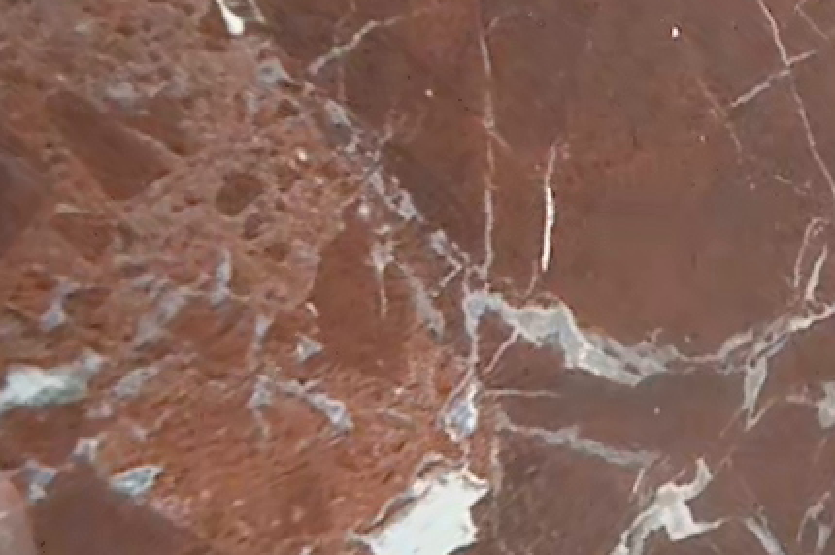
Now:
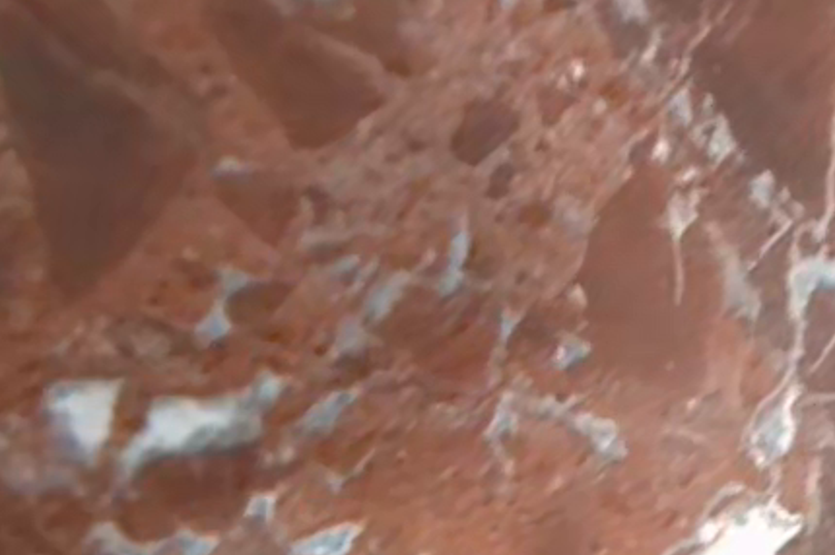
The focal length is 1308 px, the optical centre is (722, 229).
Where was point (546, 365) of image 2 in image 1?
[290, 357]
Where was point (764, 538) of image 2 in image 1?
[460, 496]
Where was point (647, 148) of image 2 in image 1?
[354, 210]
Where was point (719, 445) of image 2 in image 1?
[421, 423]
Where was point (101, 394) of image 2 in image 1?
out of view
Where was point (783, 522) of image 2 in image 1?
[474, 485]
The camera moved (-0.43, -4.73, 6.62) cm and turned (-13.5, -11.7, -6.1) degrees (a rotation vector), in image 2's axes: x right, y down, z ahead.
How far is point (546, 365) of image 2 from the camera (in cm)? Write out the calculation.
Match in image 1: (290, 357)
Lens distortion: small
With the camera's turn undone = (290, 357) rotated by (13.5, 11.7, 6.1) degrees = (575, 17)
Parallax in y = 17 - 365 = -348 px
Pixels from centre = 17 - 229 = -212 px
Depth = (focal length * move down - pixels from centre * move ahead) / parallax = (1308 * (-4.73) - (-212) * 6.62) / (-348) = (-6186.84 - (-1403.44)) / (-348) = -4783.4 / (-348) = 13.7 cm
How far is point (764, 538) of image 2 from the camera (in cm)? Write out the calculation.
Match in image 1: (460, 496)
Lens distortion: small, but non-square pixels can throw off triangulation
Depth by eye: about 15.4 cm
